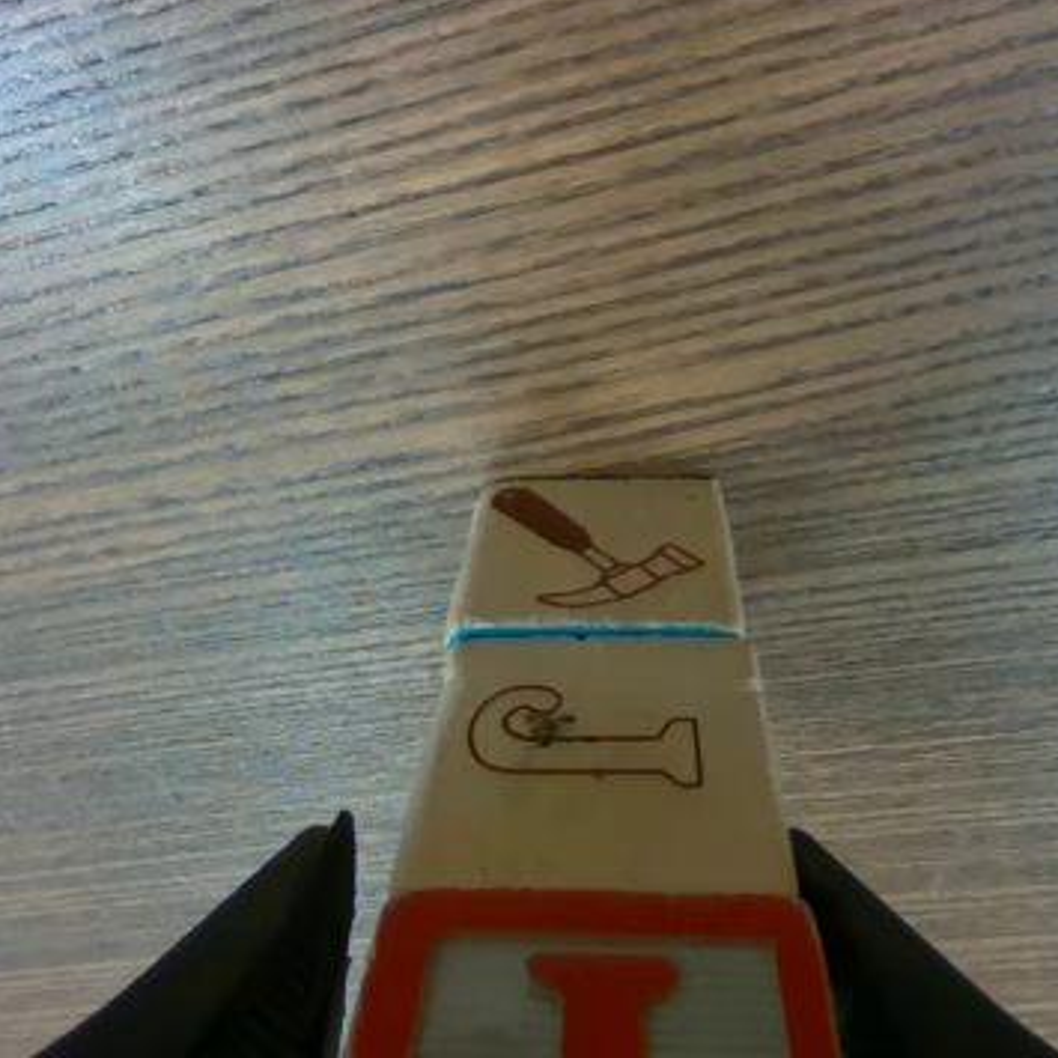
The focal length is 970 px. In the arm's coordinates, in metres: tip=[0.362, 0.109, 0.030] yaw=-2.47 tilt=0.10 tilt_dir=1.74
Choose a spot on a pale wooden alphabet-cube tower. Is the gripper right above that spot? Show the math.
Pale wooden alphabet-cube tower: at (612, 552)
Spot straight below the gripper: (572, 624)
Gap right in the image ≈ 0.005 m
Gap up in the image ≈ 0.020 m
Image right, in the arm's axes = (cos(yaw), sin(yaw)) = (cos(-2.47), sin(-2.47)) = (-0.783, -0.622)
Image up, in the arm's axes = (-sin(yaw), cos(yaw)) = (0.622, -0.783)
Move = gap right × image right + gap up × image up = 0.005 × (-0.783, -0.622) + 0.020 × (0.622, -0.783) = (0.009, -0.019) m
Goal = tip + move = (0.362, 0.109) + (0.009, -0.019) = (0.371, 0.090) m
Length of the move = √(0.009² + (-0.019)²) = 0.021 m
Lined up (within 0.02 m)? 0.021 ≥ 0.02, so no
